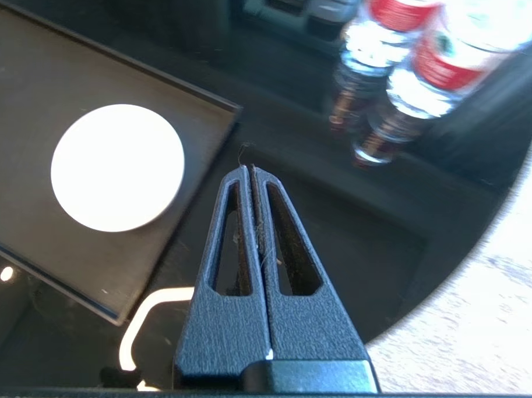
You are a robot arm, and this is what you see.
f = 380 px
<question>The dish at (118, 167) should sit in the middle of the final image. Trimming is not allowed, only adding canvas: which side, right or left?</question>
<answer>left</answer>
<question>Would the dish at (118, 167) be cut away before the middle if you cropped the photo bit by bit from its left side?</question>
<answer>yes</answer>
